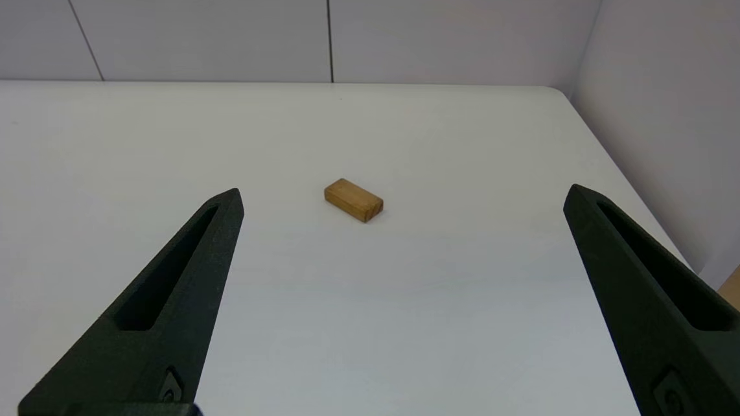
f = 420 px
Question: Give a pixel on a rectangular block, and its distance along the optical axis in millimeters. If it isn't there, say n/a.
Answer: 353,199, 418 millimeters

